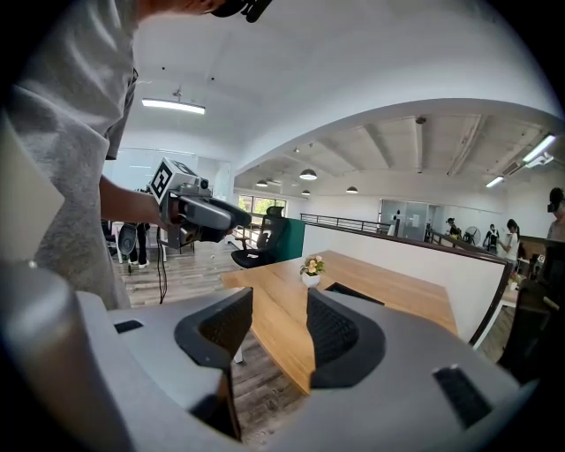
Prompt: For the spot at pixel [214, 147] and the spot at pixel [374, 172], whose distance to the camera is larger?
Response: the spot at pixel [374, 172]

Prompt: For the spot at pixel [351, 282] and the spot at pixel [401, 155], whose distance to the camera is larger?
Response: the spot at pixel [401, 155]

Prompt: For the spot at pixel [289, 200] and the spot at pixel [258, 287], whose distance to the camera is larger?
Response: the spot at pixel [289, 200]

